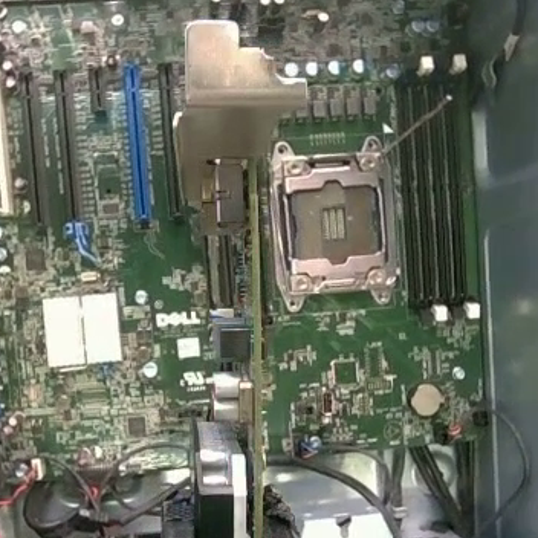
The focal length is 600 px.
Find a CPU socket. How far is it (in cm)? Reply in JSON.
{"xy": [330, 199], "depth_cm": 36.6}
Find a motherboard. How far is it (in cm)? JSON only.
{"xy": [121, 303], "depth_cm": 36.5}
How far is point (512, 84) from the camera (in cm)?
33.1
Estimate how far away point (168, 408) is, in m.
0.371
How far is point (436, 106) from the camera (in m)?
0.365
